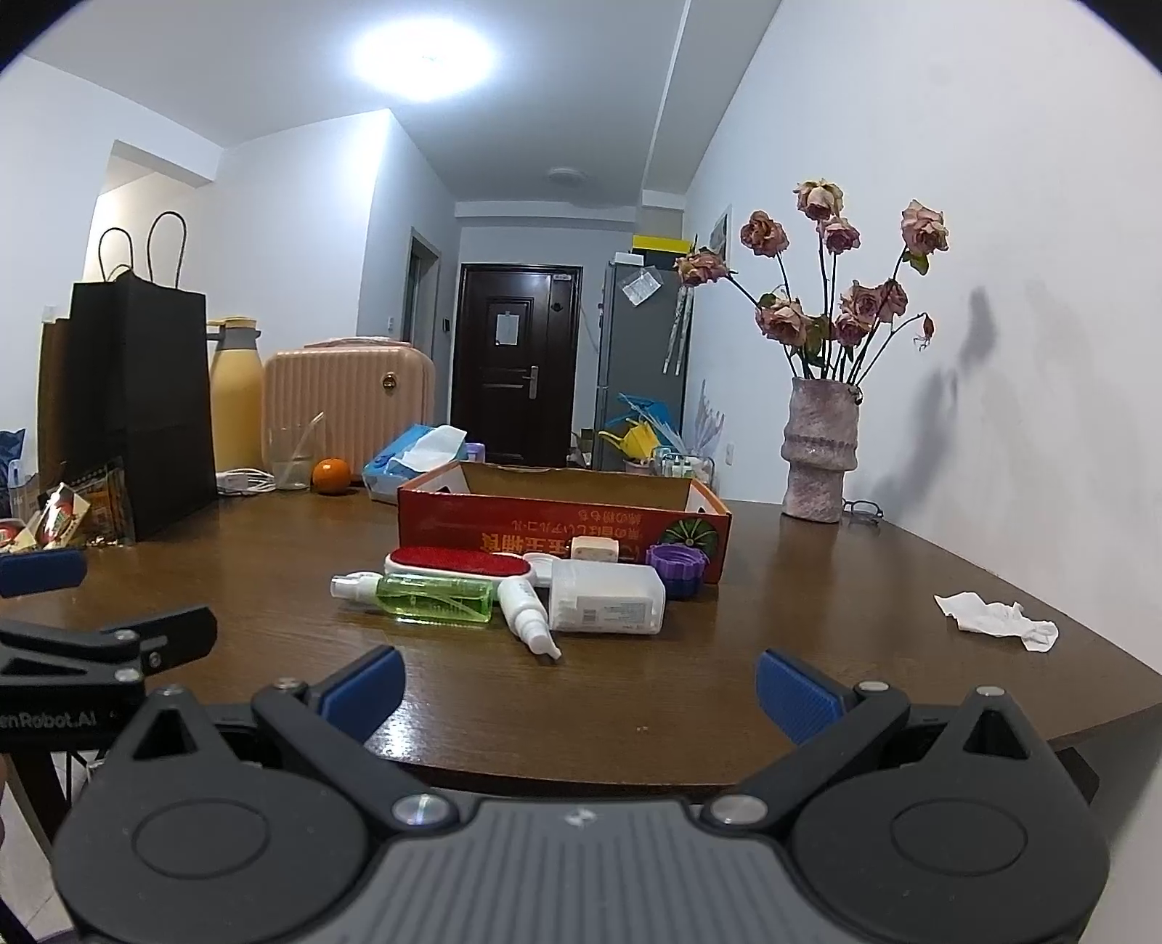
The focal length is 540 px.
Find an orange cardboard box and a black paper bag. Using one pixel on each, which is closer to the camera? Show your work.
Orange cardboard box: at (473, 506), depth: about 50.4 cm
Black paper bag: at (135, 378), depth: about 45.4 cm
Compare the depths: 45.4 < 50.4
Answer: black paper bag
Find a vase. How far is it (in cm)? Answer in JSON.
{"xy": [821, 430], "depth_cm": 81.1}
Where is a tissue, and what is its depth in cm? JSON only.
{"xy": [970, 611], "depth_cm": 44.8}
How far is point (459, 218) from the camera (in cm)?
442.0
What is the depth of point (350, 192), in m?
2.564
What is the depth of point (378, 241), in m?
2.841
